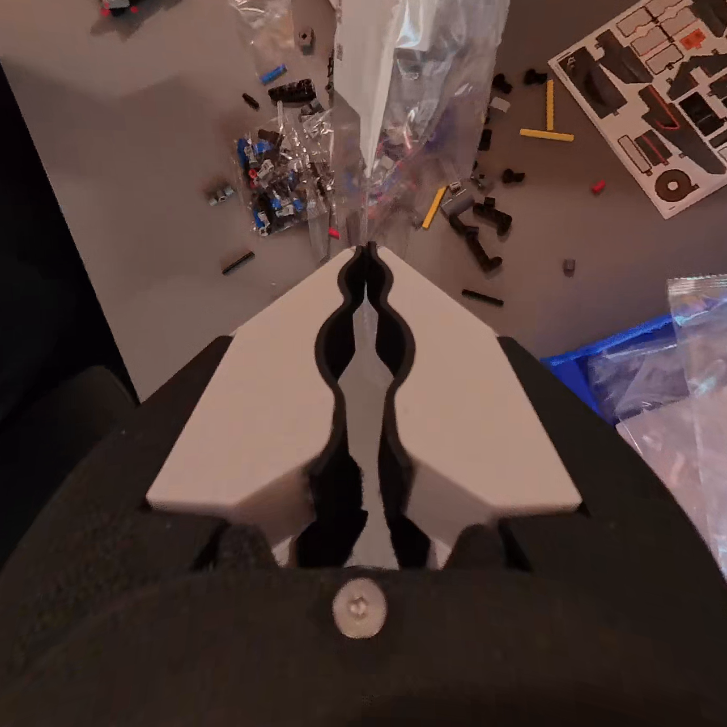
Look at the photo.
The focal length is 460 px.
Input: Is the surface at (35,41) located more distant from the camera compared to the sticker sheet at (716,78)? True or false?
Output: True
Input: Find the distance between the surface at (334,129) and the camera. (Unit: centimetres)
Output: Approximately 11.1 centimetres
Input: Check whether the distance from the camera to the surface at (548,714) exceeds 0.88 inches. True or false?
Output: True
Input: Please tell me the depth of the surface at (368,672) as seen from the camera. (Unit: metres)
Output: Approximately 0.050 metres
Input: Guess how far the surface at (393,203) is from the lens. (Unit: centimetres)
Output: Approximately 11.9 centimetres
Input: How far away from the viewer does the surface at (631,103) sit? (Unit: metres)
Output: Approximately 0.312 metres
